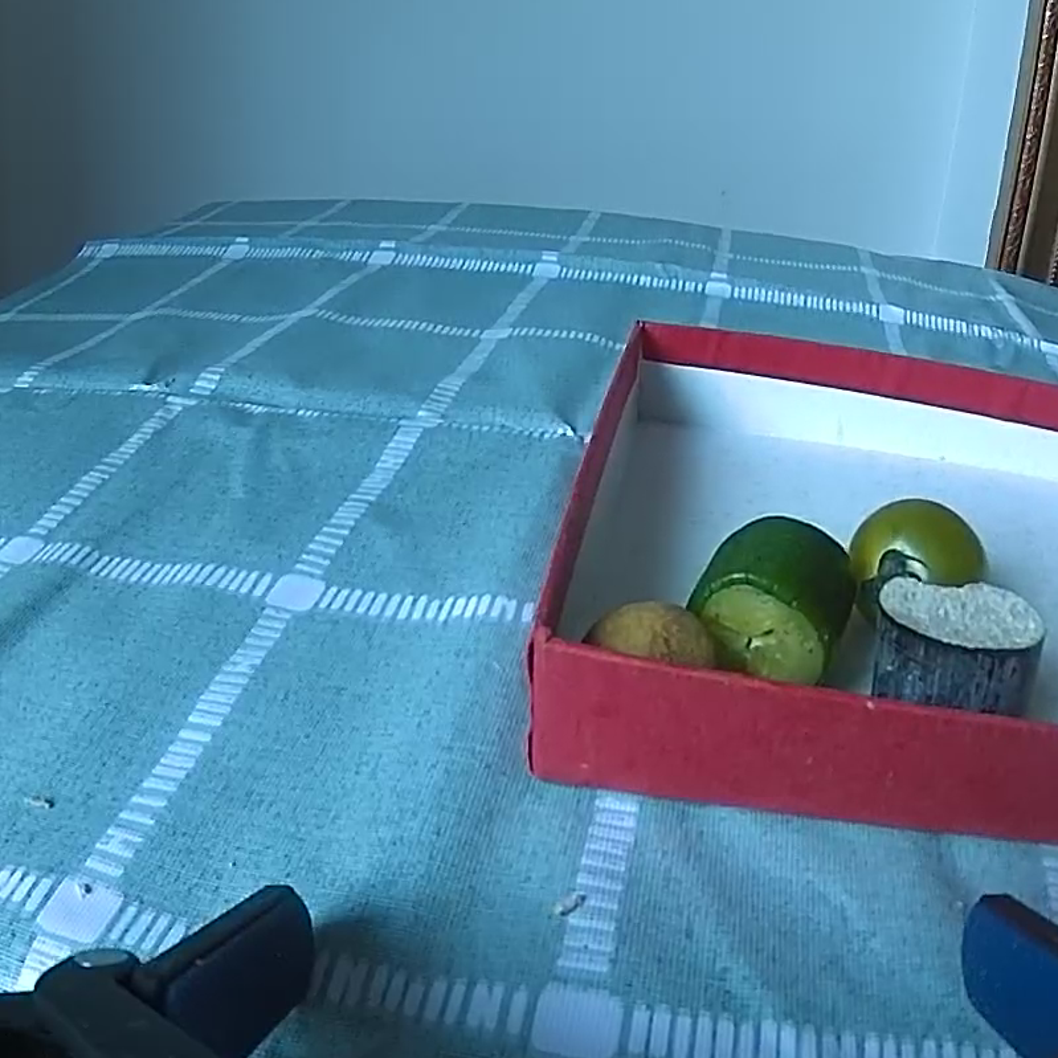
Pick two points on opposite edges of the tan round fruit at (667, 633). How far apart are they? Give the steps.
Real size ≈ 2.4 cm
Edges: (596, 620), (717, 642)
Apparent size = √((717 − 596)² + (642 − 620)²) = 123 px
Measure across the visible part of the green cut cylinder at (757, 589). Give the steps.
Real size ≈ 3.2 cm
Edges: (707, 564), (843, 632)
Apparent size = √((843 − 707)² + (632 − 564)²) = 152 px
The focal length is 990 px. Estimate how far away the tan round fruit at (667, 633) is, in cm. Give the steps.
Depth = focal length × real size ÷ apparent size = 990 × 2.4 ÷ 123 = 19.3 cm
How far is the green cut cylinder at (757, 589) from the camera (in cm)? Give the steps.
Depth = focal length × real size ÷ apparent size = 990 × 3.2 ÷ 152 = 20.8 cm
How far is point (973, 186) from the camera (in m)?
0.799
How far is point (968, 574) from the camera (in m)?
0.225
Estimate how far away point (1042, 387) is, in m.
0.317
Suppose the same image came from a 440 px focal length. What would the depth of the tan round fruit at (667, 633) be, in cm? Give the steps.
Depth = focal length × real size ÷ apparent size = 440 × 2.4 ÷ 123 = 8.6 cm
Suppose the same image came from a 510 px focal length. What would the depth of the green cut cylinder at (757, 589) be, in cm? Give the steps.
Depth = focal length × real size ÷ apparent size = 510 × 3.2 ÷ 152 = 10.7 cm
